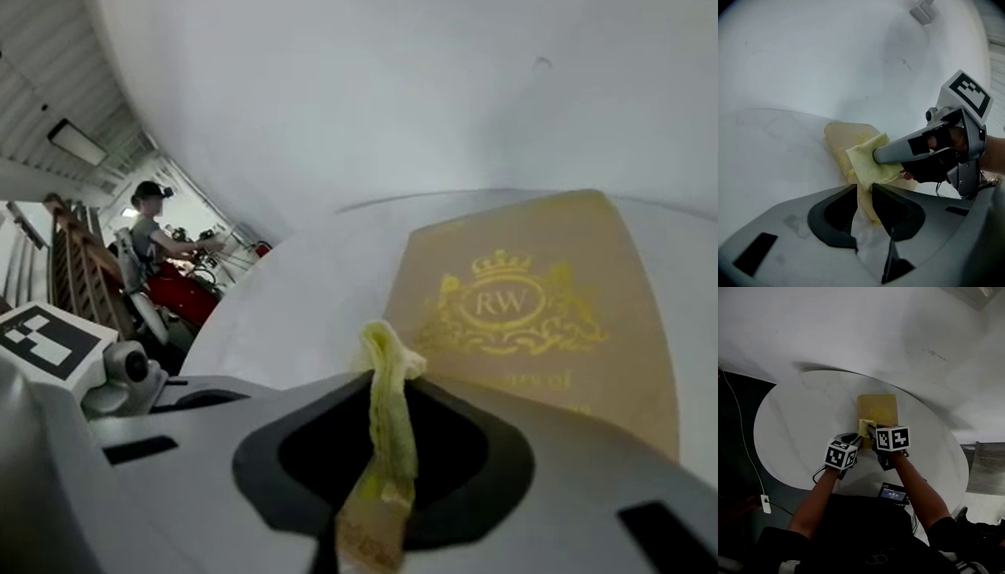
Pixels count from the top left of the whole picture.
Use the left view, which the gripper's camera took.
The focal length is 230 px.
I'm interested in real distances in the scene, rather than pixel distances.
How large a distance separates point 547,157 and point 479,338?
17.9 centimetres

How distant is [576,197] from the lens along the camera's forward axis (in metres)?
0.11

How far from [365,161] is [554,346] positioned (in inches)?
13.16

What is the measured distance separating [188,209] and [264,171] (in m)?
4.46

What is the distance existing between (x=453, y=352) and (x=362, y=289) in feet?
0.51

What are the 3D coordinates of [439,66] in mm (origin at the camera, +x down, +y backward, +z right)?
(-191, -142, 64)

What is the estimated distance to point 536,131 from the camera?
137mm

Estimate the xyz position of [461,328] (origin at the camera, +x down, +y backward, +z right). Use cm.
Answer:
(2.4, -12.0, 5.5)

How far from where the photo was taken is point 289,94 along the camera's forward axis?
289mm

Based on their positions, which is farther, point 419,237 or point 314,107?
point 314,107

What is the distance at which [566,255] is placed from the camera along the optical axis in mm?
99

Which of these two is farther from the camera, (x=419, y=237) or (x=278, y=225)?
(x=278, y=225)

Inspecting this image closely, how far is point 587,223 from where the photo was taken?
97 mm

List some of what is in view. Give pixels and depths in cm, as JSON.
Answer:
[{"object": "book", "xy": [533, 321], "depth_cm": 9.6}]

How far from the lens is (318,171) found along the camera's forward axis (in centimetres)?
43.5

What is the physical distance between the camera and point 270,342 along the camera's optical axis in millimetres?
309

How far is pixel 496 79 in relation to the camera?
0.402 ft

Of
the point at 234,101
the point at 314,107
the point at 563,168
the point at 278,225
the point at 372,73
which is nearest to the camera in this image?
the point at 563,168
